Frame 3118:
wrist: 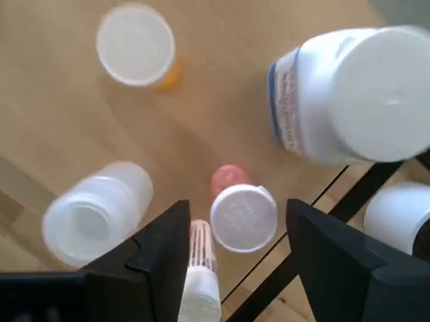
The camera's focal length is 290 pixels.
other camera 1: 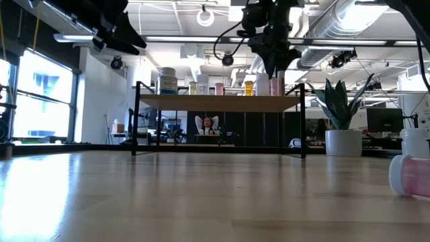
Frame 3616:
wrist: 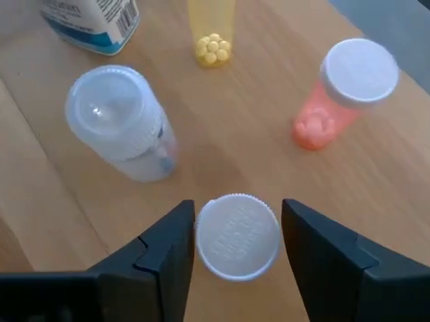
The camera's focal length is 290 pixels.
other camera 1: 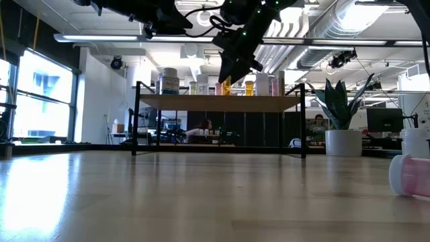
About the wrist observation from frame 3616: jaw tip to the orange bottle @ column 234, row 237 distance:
2cm
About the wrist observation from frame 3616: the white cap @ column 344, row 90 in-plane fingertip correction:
right by 4cm, up by 4cm
